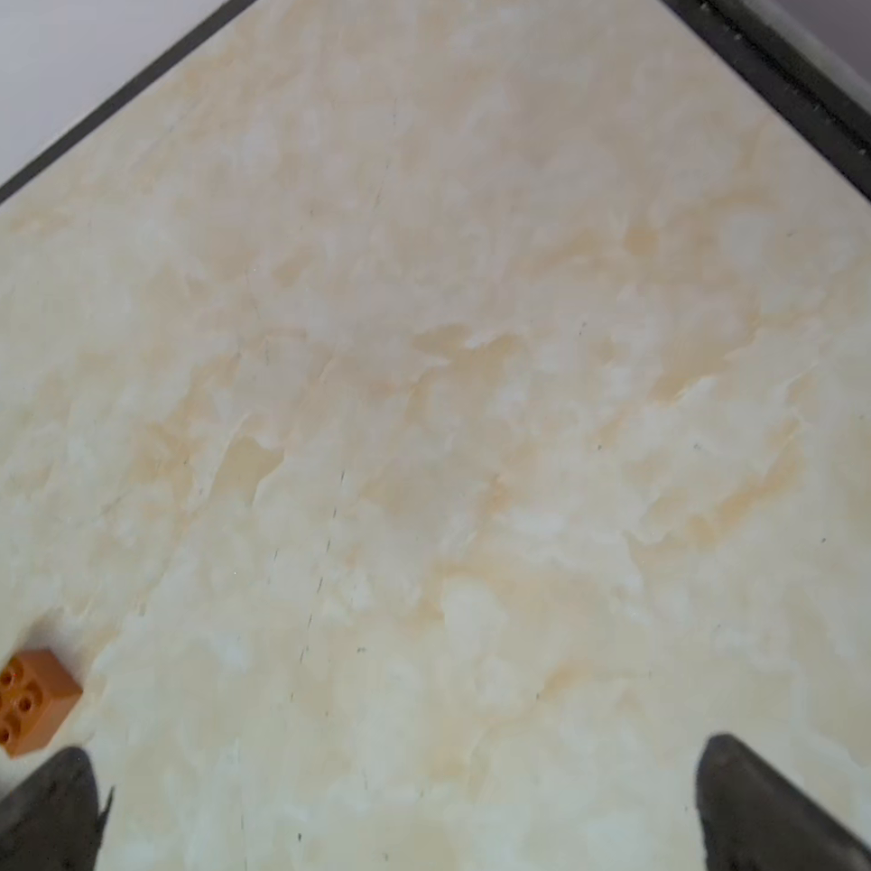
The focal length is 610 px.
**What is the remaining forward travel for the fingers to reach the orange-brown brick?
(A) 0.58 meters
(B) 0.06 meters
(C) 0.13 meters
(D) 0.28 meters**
(C) 0.13 meters

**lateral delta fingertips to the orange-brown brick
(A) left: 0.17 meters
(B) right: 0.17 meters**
(A) left: 0.17 meters

